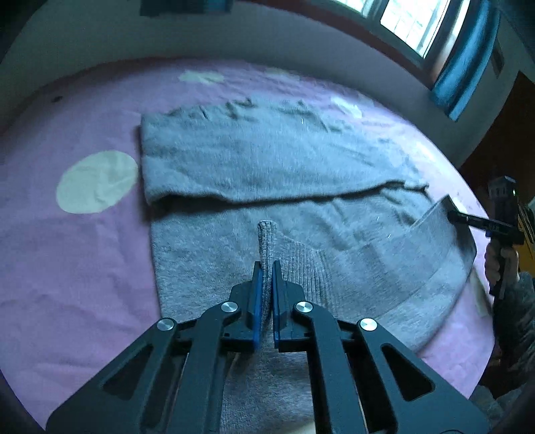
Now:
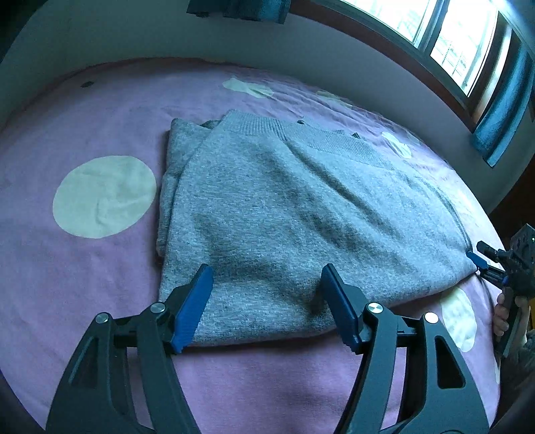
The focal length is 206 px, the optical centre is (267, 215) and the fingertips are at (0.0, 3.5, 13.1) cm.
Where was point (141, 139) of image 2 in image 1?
[117, 135]
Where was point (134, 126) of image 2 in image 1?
[108, 127]
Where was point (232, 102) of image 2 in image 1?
[187, 92]
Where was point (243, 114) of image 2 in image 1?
[196, 100]
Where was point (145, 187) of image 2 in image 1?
[129, 169]
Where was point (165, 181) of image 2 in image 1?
[144, 160]
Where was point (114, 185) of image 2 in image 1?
[104, 173]
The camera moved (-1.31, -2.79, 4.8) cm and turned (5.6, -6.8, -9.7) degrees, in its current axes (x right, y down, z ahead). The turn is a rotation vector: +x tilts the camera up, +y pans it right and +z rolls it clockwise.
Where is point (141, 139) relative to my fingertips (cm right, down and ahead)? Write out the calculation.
In image 1: (117, 135)
Lens distortion: too large to triangulate
Depth ~ 18.0 cm
Right of the camera ~ -13.4 cm
Down from the camera ~ -8.2 cm
From the fingertips = (right, down, depth) - fingertips = (-13.4, -8.2, 18.0) - (0.0, 3.5, 13.1) = (-13.4, -11.7, 4.9) cm
Between the fingers? no
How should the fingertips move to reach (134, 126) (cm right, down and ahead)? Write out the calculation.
In image 1: (108, 127)
Lens distortion: too large to triangulate
Depth ~ 19.1 cm
Right of the camera ~ -15.8 cm
Down from the camera ~ -10.7 cm
From the fingertips = (right, down, depth) - fingertips = (-15.8, -10.7, 19.1) - (0.0, 3.5, 13.1) = (-15.8, -14.2, 6.0) cm
Between the fingers? no
